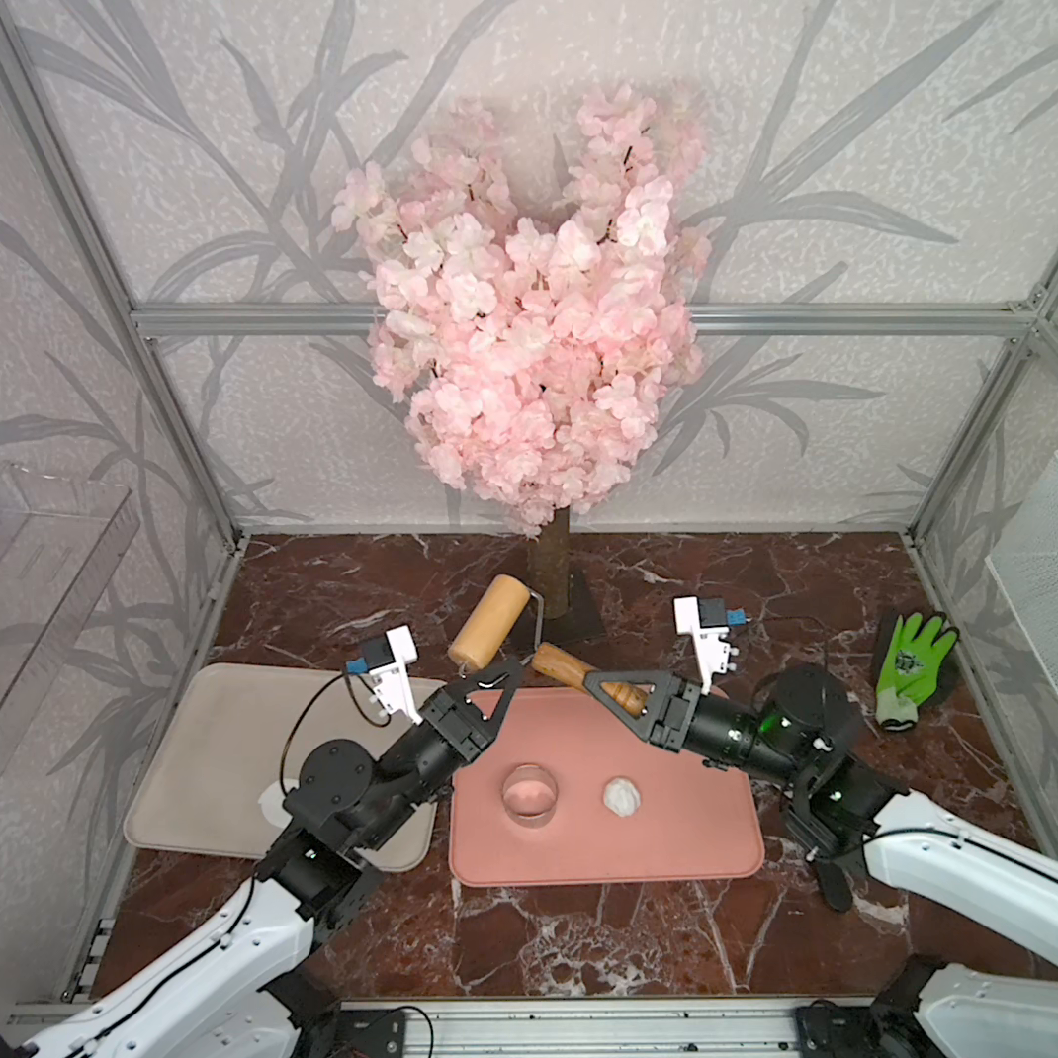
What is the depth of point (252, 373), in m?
1.044
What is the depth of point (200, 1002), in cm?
48.5
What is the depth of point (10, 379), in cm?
77.8
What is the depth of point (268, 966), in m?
0.534
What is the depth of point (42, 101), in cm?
77.2
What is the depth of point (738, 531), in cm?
124.2
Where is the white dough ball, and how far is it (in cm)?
(621, 797), 89.9 cm
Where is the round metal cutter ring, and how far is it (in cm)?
(529, 790), 92.7 cm
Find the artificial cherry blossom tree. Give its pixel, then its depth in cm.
(530, 357), 64.2 cm
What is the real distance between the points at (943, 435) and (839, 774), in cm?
74.9
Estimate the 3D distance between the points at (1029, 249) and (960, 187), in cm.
13.5
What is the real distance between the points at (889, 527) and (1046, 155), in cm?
58.2
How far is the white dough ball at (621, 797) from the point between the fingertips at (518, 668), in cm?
30.2
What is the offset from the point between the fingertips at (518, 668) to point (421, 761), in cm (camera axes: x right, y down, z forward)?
-8.1, 7.3, -6.2
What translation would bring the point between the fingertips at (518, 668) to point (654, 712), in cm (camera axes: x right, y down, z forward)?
12.1, 3.3, -4.7
